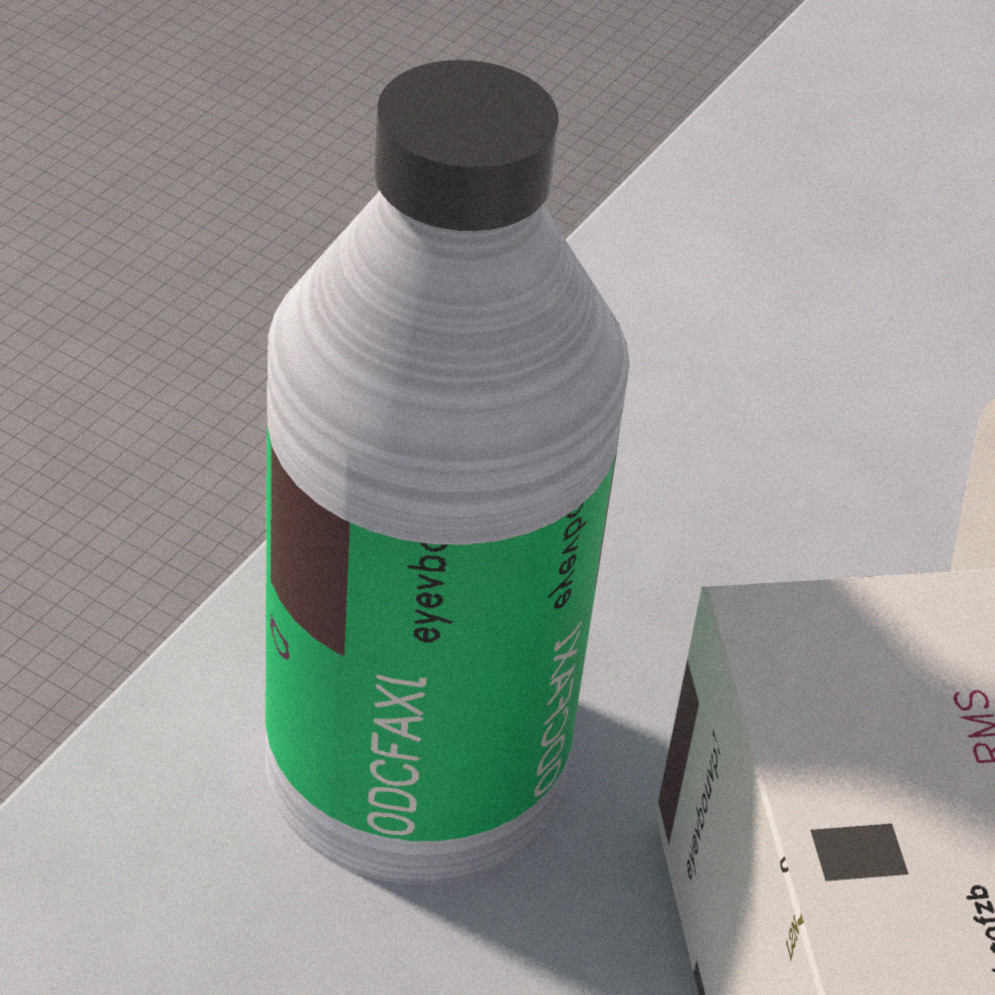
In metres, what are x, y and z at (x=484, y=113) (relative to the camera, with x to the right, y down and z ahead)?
(-0.002, -0.063, 0.376)

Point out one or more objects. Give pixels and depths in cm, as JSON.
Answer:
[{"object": "bottle", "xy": [437, 494], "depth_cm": 39.3}]

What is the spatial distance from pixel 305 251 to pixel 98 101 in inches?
11.00

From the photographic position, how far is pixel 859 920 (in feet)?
1.259

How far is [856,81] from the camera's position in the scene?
0.694m

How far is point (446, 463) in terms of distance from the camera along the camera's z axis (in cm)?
38.9

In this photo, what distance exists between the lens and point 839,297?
2.034 feet

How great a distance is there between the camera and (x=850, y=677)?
0.422m

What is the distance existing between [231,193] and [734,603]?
62.96 inches

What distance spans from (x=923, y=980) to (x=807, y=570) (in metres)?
0.181

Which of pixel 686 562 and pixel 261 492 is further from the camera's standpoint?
pixel 261 492

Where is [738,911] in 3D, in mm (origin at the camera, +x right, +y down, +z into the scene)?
(45, 77, 422)

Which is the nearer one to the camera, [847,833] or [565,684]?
[847,833]

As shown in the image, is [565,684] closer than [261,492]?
Yes

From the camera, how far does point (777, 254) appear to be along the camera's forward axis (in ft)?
2.071

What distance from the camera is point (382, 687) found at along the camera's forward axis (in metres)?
0.430

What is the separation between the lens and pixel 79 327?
1844mm

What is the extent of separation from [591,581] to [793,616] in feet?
0.128
